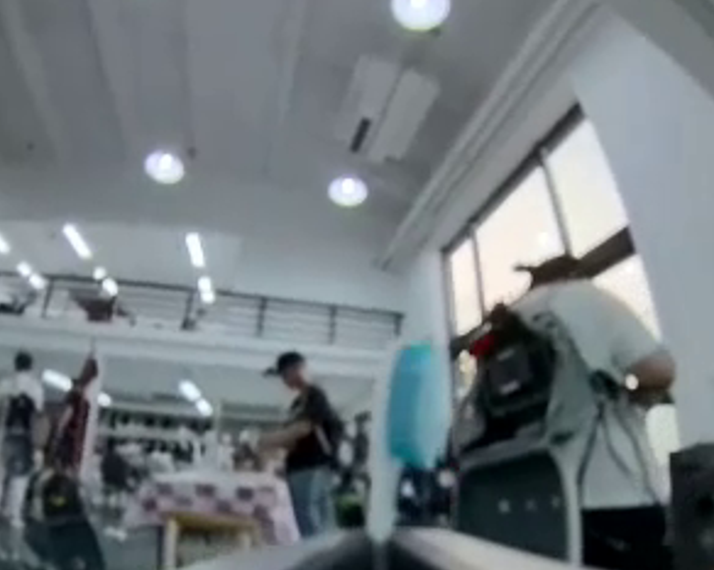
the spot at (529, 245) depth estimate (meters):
4.32
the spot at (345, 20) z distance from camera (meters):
4.22
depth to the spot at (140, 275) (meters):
5.61
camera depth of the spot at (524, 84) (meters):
3.77
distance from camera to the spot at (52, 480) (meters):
1.71
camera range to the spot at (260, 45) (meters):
4.45
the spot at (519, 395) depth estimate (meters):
0.84
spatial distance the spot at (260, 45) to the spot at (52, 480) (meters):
5.11
